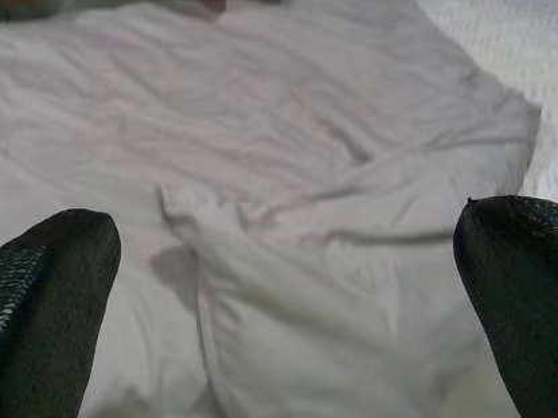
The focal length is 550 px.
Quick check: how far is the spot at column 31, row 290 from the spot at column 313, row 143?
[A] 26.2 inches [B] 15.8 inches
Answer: [A]
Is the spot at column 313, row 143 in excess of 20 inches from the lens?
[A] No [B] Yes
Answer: [B]
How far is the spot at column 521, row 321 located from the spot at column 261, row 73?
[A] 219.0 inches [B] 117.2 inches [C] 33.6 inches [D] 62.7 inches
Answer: [C]
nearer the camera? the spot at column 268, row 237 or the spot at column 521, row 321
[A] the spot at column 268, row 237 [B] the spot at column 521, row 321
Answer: [B]
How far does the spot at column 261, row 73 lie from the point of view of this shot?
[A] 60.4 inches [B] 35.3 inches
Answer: [B]
